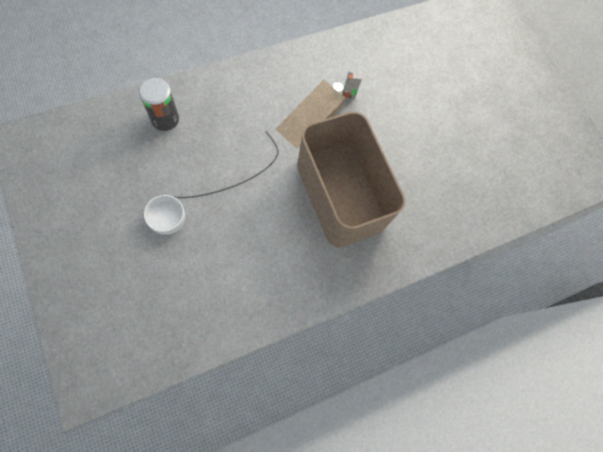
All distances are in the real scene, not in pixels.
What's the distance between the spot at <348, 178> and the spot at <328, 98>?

around 20.5 cm

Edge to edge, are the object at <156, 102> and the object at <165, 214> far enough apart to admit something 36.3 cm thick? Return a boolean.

false

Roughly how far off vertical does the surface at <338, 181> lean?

around 90 degrees

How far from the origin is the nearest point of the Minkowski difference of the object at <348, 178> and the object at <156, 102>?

around 30.0 cm

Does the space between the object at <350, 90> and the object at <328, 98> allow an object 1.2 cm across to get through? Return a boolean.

true

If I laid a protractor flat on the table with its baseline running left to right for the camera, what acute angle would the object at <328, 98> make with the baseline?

around 46 degrees

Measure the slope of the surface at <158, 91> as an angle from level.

around 0 degrees

